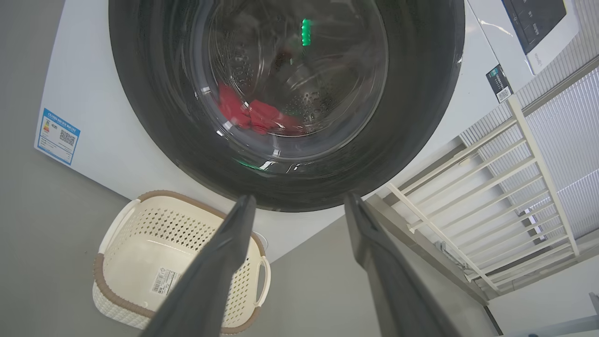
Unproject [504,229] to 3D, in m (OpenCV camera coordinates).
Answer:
(1.576, 0.501, 1.710)

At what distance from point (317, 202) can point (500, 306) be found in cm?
240.5

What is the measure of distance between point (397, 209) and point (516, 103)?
99.4 centimetres

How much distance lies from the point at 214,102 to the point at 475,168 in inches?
64.58

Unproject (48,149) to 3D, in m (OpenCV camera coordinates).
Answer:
(-0.506, -0.031, 0.431)

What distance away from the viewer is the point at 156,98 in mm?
335

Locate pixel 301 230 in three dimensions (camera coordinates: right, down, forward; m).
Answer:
(0.003, 0.161, 0.554)

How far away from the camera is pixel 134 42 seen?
0.293 meters

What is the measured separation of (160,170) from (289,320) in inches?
20.18

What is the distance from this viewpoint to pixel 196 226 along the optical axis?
51.1cm

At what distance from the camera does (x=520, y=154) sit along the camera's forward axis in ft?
4.464

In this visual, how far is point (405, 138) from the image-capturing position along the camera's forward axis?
0.361 meters

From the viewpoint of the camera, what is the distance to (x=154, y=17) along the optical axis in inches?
11.16

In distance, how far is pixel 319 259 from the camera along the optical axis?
0.861 metres

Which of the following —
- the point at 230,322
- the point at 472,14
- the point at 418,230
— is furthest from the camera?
the point at 418,230

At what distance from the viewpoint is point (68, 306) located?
34.4 centimetres

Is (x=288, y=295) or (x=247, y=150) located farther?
(x=288, y=295)

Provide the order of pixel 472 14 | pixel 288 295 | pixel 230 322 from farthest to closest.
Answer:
1. pixel 288 295
2. pixel 230 322
3. pixel 472 14

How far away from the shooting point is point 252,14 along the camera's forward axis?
0.360 m

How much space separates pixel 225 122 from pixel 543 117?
1.735 metres

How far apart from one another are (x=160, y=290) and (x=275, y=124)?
409 millimetres

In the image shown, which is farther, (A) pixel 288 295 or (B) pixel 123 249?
(A) pixel 288 295
